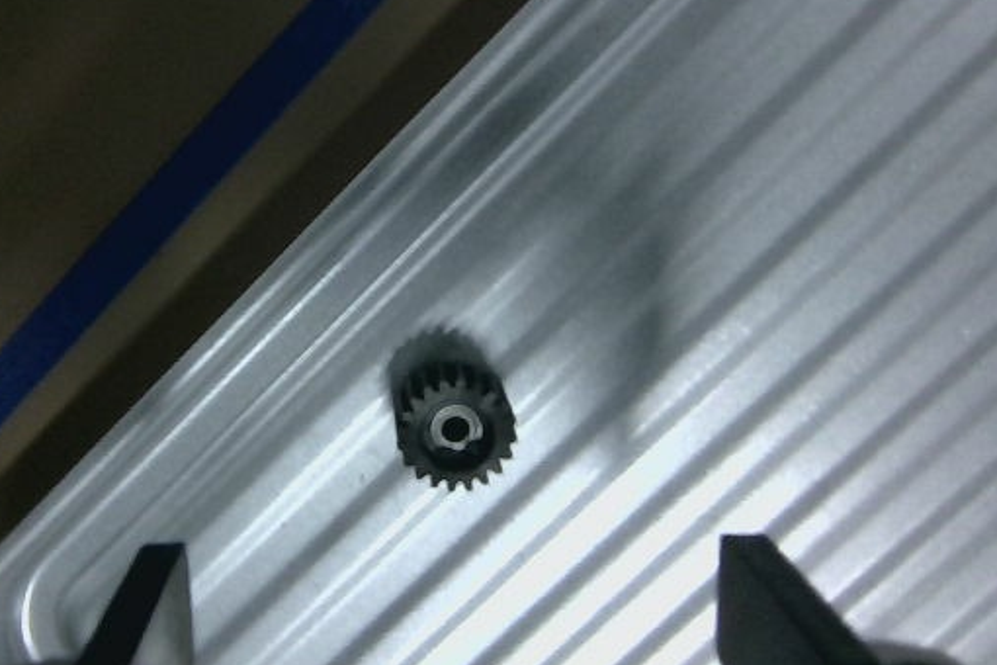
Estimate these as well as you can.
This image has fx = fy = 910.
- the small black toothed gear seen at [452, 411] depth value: 6 in
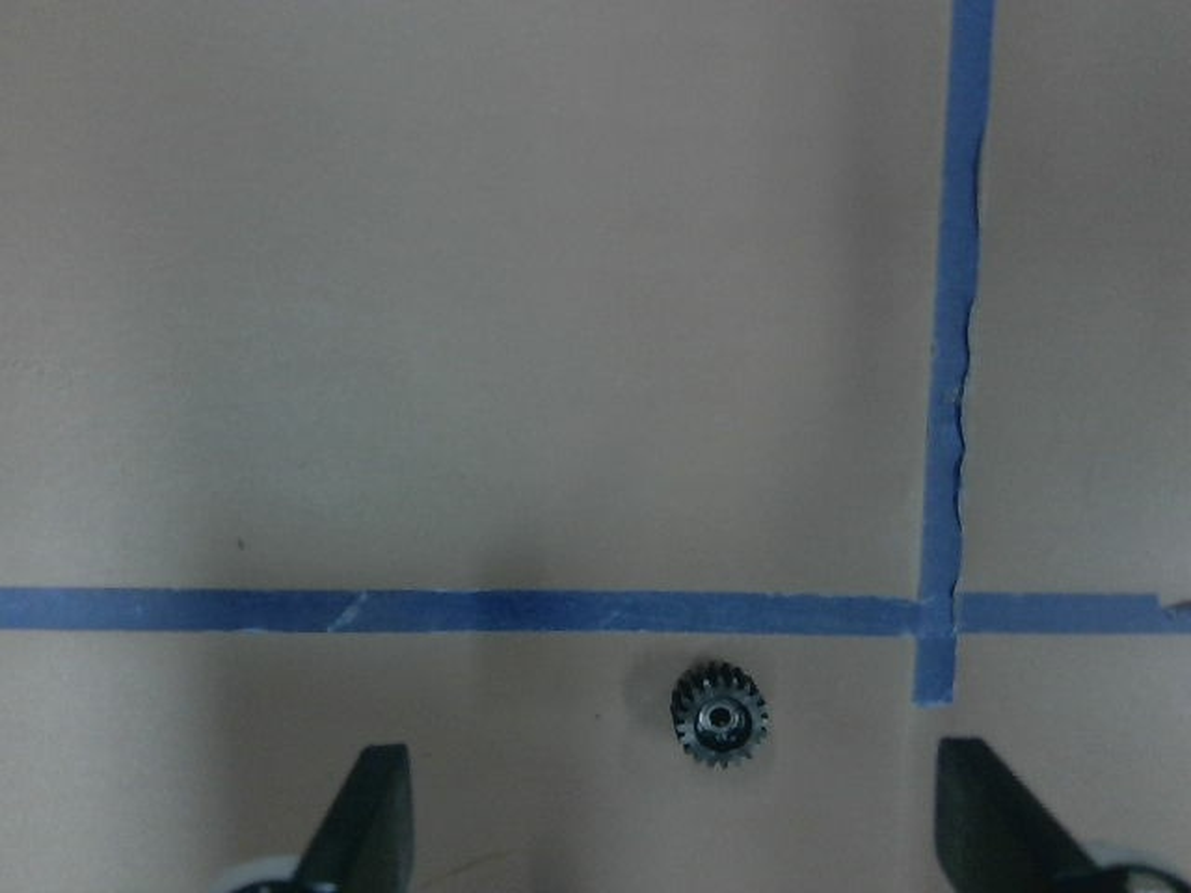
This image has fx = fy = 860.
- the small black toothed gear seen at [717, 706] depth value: 7 in
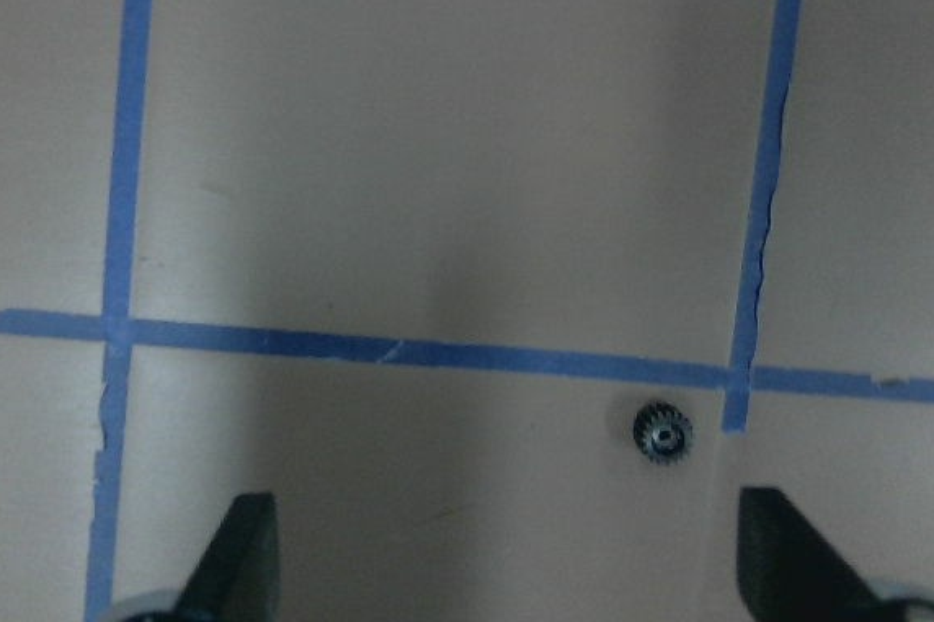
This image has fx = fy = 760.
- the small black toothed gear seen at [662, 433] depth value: 12 in
